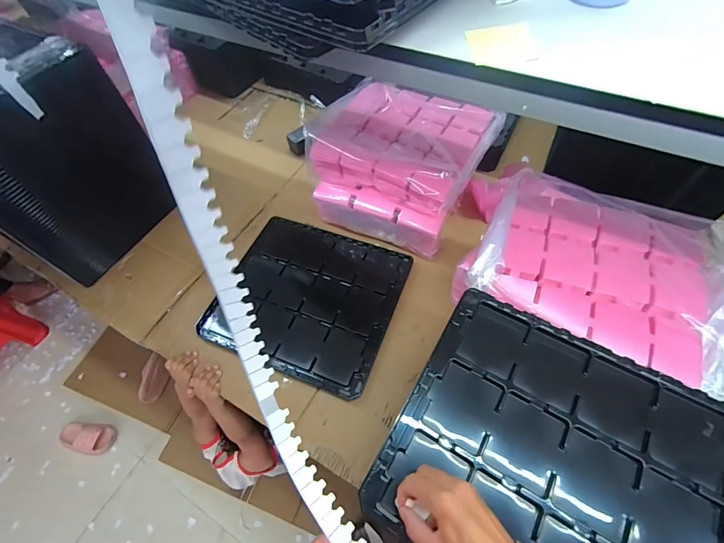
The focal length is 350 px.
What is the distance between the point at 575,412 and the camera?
44.3cm

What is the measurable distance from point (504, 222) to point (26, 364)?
2.139 metres

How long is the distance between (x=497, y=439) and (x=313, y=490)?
24.3 centimetres

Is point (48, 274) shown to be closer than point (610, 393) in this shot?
No

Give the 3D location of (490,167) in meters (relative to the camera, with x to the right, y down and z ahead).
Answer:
(0.360, -0.293, 0.971)

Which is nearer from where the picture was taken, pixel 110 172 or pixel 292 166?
pixel 110 172

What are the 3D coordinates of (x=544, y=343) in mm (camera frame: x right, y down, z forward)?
(259, 103, 491)

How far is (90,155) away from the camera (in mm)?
790

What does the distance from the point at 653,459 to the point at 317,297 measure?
1.925 ft

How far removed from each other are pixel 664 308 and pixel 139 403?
1.670m

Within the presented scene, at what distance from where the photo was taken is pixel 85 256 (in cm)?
86.7

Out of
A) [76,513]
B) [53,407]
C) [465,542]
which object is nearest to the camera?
[465,542]

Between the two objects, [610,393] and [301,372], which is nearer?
[610,393]

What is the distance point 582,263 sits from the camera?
593mm

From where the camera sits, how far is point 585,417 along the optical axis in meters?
0.441

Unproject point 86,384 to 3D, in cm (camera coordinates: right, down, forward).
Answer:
(-117.5, 48.0, 147.3)

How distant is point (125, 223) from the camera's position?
2.993 ft

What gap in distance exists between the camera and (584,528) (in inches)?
15.19

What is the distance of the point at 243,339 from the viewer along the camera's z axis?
39.7cm

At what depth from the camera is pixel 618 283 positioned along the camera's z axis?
0.569 metres

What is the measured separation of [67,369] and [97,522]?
652 millimetres

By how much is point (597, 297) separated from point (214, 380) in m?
0.712

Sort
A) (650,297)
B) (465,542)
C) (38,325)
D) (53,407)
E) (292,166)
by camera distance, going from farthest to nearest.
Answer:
(38,325) → (53,407) → (292,166) → (650,297) → (465,542)
